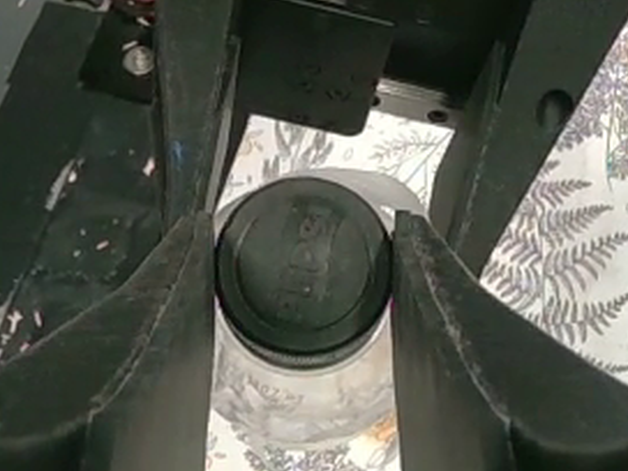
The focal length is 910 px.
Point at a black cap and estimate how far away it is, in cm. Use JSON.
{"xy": [303, 245], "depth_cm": 14.4}
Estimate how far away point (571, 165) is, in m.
0.515
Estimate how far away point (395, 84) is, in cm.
25.3
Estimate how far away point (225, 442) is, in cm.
7.2
